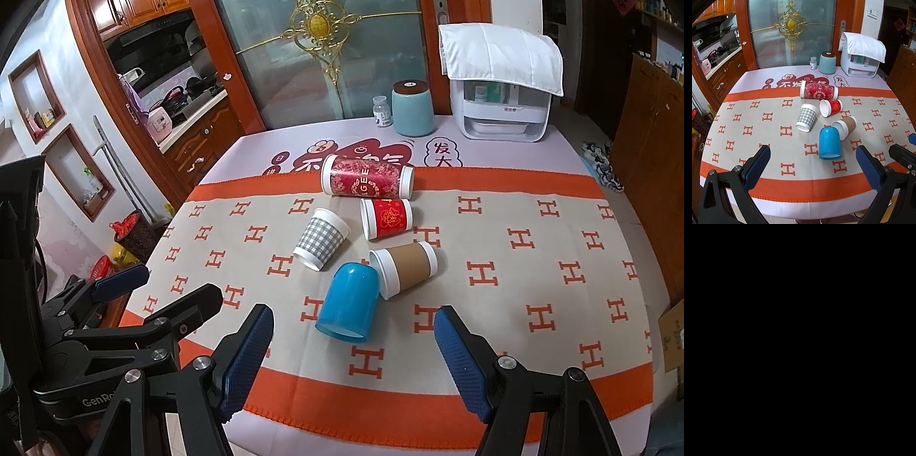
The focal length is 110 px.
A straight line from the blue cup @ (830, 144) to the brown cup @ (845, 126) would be eight centimetres long.
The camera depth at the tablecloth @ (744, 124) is forty-three centimetres.
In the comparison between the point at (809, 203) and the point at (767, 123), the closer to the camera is the point at (809, 203).
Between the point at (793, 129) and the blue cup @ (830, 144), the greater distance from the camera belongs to the point at (793, 129).
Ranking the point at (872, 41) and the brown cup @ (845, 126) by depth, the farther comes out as the point at (872, 41).
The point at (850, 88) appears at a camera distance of fifty-six centimetres.
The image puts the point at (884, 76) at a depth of two hundred centimetres.
